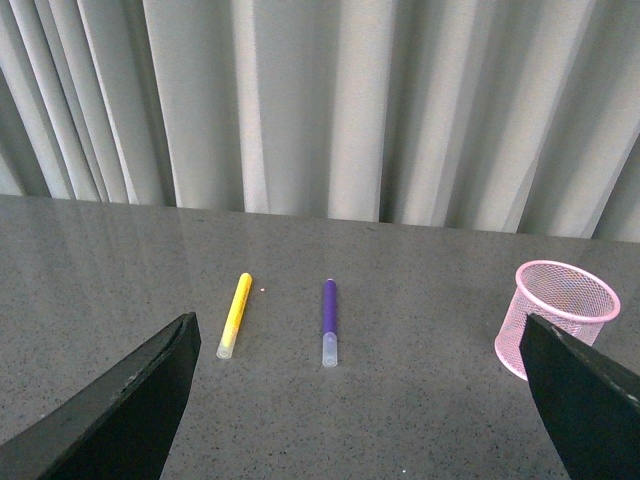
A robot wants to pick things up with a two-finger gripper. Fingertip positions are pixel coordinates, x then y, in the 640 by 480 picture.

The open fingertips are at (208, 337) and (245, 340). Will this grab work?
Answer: No

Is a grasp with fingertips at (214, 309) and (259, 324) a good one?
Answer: Yes

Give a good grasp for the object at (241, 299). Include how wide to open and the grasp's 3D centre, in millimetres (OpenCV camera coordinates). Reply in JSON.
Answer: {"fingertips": [[223, 311], [253, 313]], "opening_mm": 35, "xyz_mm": [-96, 78, 470]}

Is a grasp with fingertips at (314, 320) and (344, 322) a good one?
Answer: Yes

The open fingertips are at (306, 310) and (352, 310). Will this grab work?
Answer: Yes

